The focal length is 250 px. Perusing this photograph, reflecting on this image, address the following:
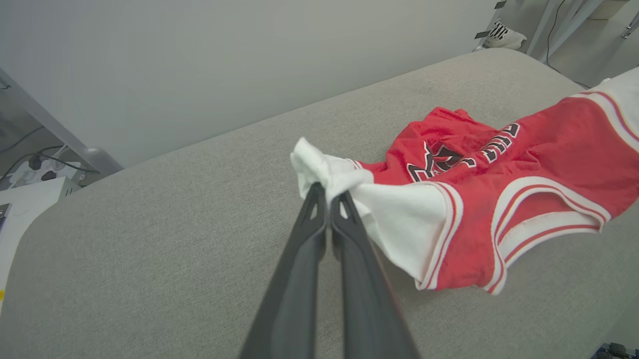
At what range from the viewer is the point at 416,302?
26.1 centimetres

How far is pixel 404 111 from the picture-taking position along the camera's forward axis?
43.2 centimetres

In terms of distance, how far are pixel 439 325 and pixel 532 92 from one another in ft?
1.623

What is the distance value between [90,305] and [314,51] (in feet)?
1.950

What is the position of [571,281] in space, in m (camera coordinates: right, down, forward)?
(0.307, 0.135, 0.280)

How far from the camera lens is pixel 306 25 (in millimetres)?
522

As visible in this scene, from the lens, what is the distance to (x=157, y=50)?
0.444m

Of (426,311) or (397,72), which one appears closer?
(426,311)

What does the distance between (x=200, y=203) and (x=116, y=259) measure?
11.5 centimetres

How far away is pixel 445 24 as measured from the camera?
675mm

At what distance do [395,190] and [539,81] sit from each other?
24.29 inches

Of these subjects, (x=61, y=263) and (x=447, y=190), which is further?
(x=61, y=263)

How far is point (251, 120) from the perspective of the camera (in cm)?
65.6

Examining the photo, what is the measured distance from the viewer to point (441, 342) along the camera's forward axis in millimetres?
244

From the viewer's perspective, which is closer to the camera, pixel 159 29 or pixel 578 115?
pixel 578 115

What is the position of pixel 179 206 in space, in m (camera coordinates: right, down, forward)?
(-0.189, 0.047, 0.325)

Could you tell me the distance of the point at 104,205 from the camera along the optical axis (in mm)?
334
